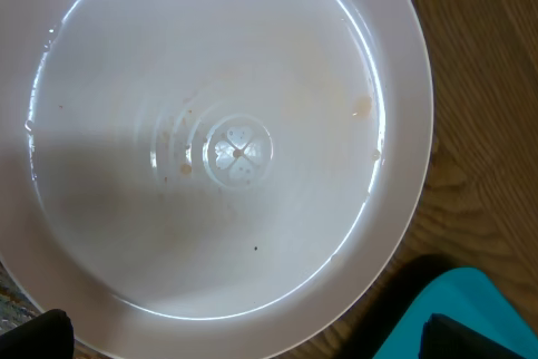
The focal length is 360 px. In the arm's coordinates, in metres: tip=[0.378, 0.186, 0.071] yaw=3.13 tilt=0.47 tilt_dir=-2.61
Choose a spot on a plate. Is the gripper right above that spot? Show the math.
Plate: at (198, 132)
Spot straight below the gripper: (177, 242)
Gap right in the image ≈ 0.011 m
Gap up in the image ≈ 0.048 m
Image right, in the arm's axes = (cos(yaw), sin(yaw)) = (cos(3.13), sin(3.13)) = (-1.000, 0.012)
Image up, in the arm's axes = (-sin(yaw), cos(yaw)) = (-0.012, -1.000)
Move = gap right × image right + gap up × image up = 0.011 × (-1.000, 0.012) + 0.048 × (-0.012, -1.000) = (-0.012, -0.048) m
Goal = tip + move = (0.378, 0.186) + (-0.012, -0.048) = (0.366, 0.138) m
Distance to move = √((-0.012)² + (-0.048)²) = 0.049 m
Lined up (within 0.02 m)? 0.049 ≥ 0.02, so no
